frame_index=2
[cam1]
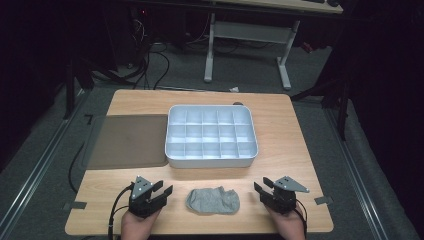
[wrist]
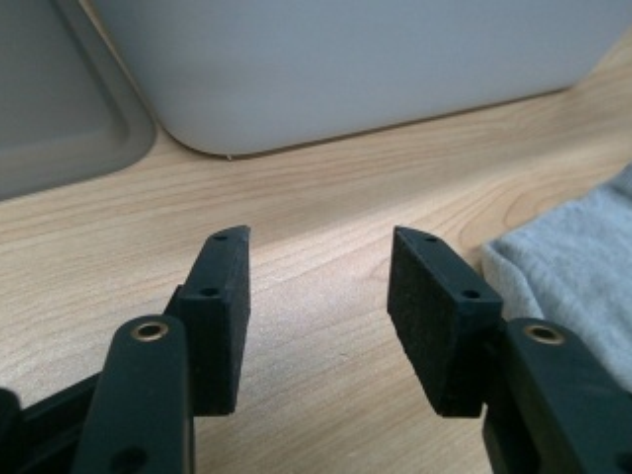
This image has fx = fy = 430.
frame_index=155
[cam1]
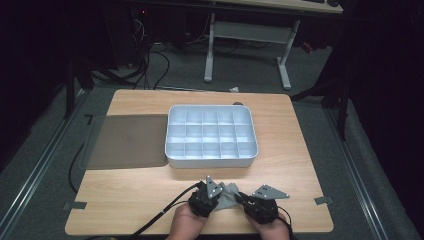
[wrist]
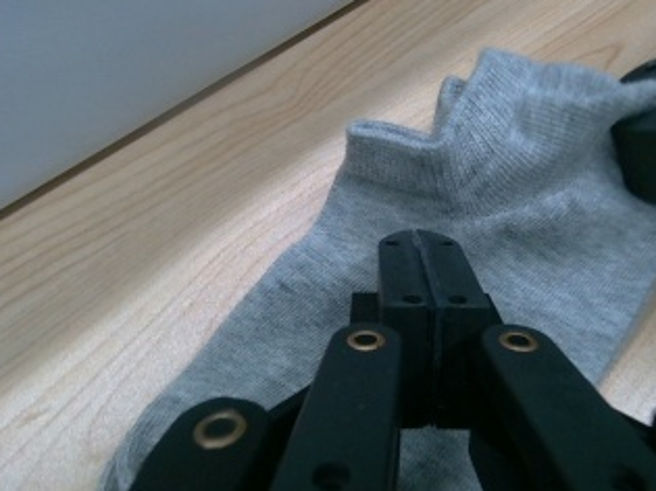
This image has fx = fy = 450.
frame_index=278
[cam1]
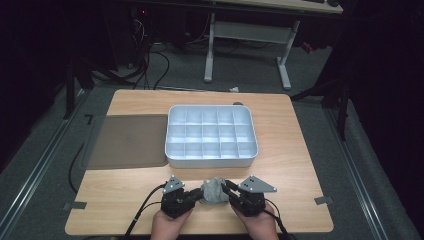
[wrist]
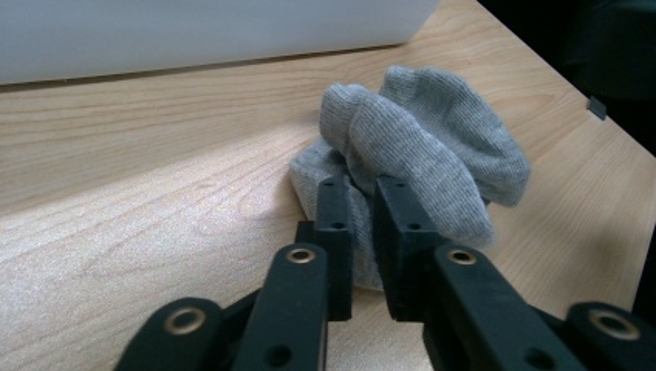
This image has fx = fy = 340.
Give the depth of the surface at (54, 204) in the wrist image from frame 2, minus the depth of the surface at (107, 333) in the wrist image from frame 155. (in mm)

23

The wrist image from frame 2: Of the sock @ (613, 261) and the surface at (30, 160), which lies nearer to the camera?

surface at (30, 160)

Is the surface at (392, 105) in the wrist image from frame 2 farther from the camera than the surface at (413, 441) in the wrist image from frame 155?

Yes

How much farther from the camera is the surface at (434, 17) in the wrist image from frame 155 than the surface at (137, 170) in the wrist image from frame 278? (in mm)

57

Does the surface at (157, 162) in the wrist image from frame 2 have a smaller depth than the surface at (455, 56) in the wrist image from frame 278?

Yes

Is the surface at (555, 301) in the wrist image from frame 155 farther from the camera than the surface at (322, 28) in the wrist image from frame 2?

No

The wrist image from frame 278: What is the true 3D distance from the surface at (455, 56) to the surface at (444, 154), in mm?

226

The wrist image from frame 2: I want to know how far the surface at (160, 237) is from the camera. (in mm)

142

